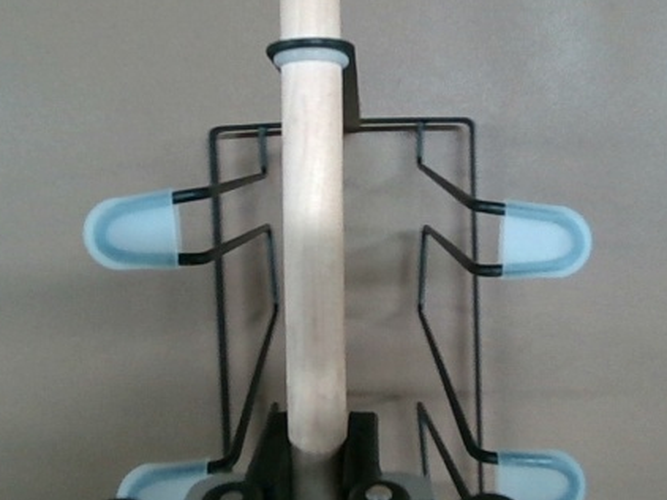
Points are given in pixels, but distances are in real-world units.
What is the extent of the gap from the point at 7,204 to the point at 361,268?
19.2 centimetres

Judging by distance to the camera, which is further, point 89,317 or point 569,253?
point 89,317

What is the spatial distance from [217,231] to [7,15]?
15.8 cm

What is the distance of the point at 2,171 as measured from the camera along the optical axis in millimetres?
330

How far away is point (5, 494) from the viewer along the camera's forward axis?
351mm

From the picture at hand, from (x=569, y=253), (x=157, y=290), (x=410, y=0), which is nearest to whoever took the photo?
(x=569, y=253)

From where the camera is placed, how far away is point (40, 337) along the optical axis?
33.9 cm

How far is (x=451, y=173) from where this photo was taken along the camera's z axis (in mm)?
314

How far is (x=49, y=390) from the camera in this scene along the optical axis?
0.342m

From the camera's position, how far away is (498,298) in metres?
0.320

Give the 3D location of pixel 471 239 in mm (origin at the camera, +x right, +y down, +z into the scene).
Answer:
(72, -5, 316)

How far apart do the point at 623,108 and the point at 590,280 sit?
9.1cm

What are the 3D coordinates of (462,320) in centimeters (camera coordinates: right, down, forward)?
(6.8, 3.7, 32.3)

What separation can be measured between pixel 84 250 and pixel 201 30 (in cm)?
13.2

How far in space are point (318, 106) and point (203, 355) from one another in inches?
9.12

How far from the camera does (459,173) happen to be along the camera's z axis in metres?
0.314

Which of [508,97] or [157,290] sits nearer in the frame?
[508,97]

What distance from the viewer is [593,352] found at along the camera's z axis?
0.321 meters

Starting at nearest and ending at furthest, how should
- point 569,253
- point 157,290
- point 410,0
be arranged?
point 569,253, point 410,0, point 157,290

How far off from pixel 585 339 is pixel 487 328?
5.2cm

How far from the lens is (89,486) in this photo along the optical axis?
0.347 m

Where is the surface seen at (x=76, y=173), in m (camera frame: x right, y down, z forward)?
(-0.136, -0.041, 0.328)

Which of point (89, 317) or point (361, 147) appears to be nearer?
point (361, 147)
